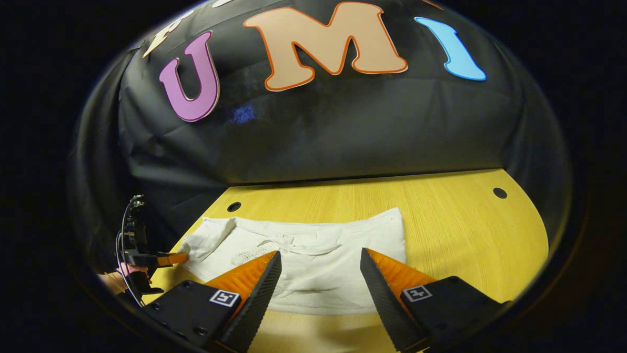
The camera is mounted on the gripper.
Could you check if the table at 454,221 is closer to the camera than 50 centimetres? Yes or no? Yes
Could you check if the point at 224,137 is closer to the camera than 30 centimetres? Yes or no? No
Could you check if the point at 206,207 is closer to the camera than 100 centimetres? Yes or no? Yes
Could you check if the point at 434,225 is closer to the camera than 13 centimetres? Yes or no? No
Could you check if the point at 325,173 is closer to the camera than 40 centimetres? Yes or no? No
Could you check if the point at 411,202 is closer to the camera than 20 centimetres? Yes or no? No
